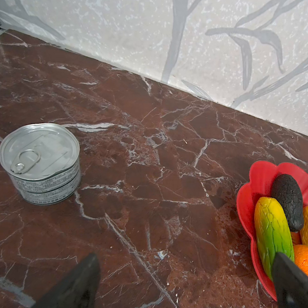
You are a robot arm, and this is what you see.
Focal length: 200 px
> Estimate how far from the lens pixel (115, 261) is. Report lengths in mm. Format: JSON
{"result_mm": 255}
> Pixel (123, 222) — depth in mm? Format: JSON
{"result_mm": 284}
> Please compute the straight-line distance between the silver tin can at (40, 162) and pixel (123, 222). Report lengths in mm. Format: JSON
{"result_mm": 121}
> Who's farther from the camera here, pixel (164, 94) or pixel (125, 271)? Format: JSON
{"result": "pixel (164, 94)"}
